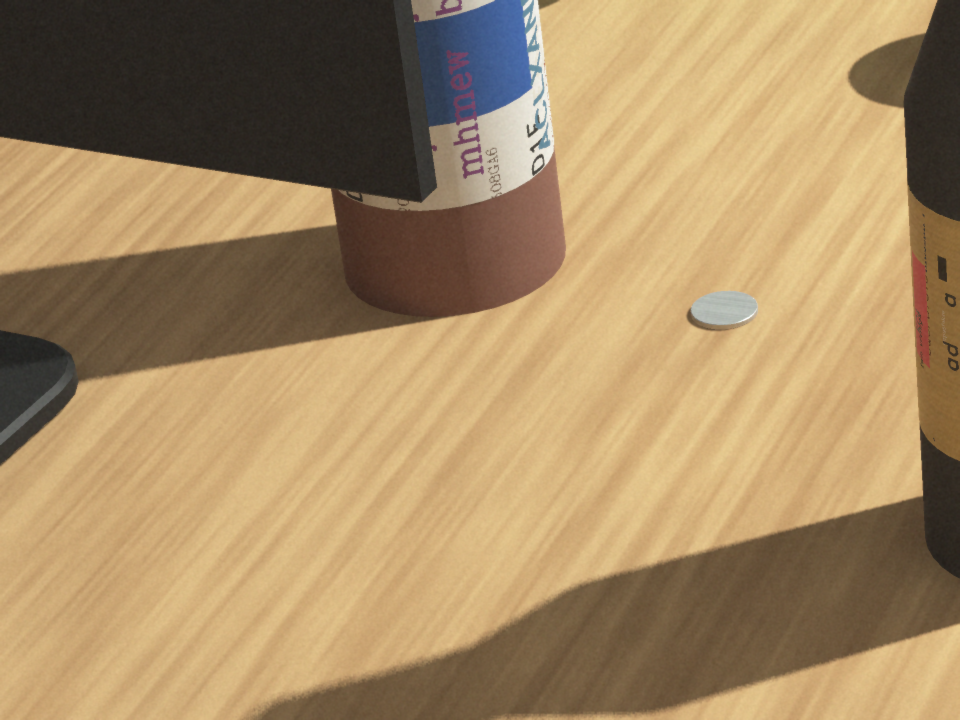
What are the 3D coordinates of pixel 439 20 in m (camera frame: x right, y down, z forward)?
(-0.013, -0.106, 0.948)

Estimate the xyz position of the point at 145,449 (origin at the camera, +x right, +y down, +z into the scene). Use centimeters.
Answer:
(-10.5, 2.8, 95.3)

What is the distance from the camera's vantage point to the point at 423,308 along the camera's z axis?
3.288 feet

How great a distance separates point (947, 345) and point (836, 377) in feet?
0.448

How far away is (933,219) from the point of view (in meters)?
0.790

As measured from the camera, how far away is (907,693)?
0.804 m

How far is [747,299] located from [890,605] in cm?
17.3

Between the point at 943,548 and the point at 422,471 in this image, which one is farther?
the point at 422,471

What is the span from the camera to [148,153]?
81.1cm

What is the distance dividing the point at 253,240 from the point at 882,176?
220mm

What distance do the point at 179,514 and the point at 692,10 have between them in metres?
0.365

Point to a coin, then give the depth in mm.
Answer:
[724,310], 981 mm

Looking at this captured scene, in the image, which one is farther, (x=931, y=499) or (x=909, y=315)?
(x=909, y=315)

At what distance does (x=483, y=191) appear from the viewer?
0.982 meters

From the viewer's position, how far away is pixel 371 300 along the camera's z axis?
1.013 m

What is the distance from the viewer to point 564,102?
1128 mm

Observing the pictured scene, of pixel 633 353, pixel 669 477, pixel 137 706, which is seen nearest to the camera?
pixel 137 706

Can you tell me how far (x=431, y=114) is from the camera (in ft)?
3.163
